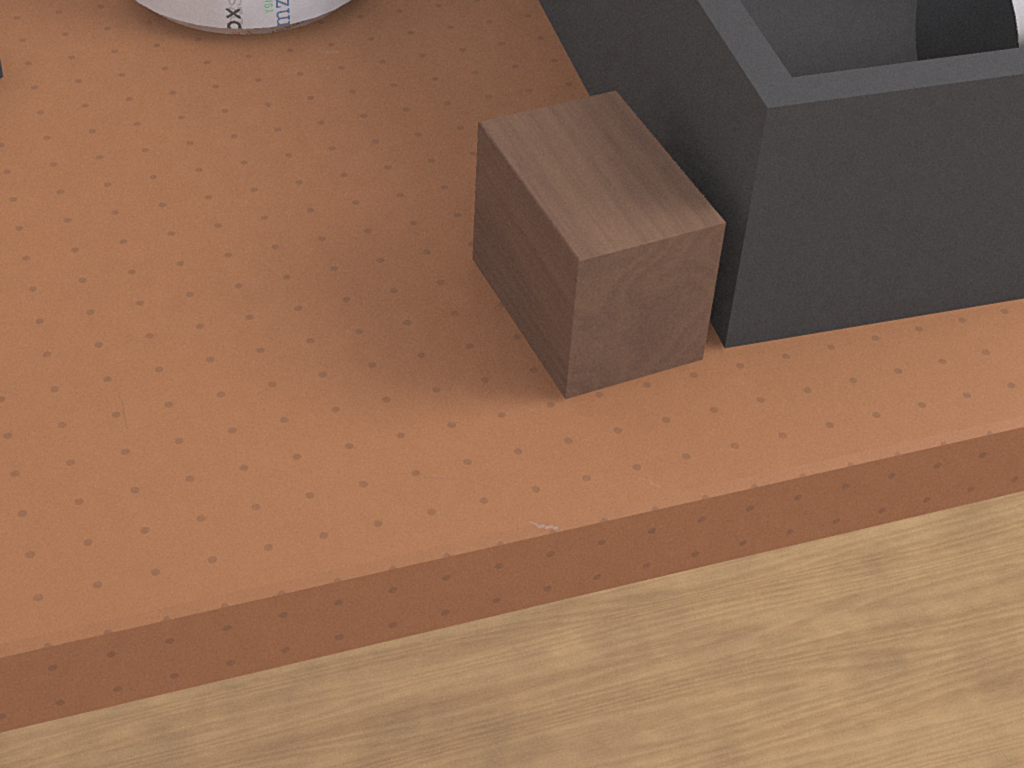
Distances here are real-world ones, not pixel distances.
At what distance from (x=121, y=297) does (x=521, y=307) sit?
0.104 m

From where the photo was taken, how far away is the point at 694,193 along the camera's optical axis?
43.0 centimetres

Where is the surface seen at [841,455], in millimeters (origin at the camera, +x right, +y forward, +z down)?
(80, 433, 17)

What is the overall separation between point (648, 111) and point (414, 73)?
88 mm

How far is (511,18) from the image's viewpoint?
0.564m

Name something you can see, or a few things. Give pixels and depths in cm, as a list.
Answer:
- block (594, 242): 41.5 cm

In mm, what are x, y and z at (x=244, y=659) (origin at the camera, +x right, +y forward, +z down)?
(-61, 408, 63)

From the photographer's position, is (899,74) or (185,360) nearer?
(899,74)

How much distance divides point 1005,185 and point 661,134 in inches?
3.59

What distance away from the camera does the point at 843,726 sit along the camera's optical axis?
1505 mm

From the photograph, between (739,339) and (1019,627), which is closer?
(739,339)

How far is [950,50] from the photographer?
50.8 cm

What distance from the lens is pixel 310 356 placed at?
44.9 centimetres

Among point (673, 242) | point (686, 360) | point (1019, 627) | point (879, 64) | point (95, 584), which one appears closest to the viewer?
point (95, 584)

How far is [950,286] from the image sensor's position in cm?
46.6

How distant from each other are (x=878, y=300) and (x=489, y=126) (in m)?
0.110

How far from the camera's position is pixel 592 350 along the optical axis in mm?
434

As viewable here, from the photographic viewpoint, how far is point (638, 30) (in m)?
0.483
